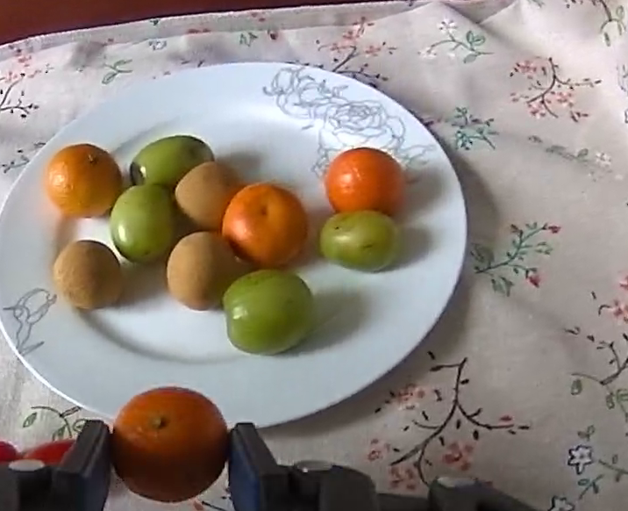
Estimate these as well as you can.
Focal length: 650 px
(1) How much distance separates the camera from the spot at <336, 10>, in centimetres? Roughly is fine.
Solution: 37 cm
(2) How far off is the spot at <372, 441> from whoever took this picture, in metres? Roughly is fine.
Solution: 0.22 m
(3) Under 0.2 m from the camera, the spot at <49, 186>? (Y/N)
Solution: N
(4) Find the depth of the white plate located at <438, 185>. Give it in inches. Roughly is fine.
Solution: 11 in
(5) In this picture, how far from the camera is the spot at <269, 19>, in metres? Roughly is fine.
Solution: 0.37 m
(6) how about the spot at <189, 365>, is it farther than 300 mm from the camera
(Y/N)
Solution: N
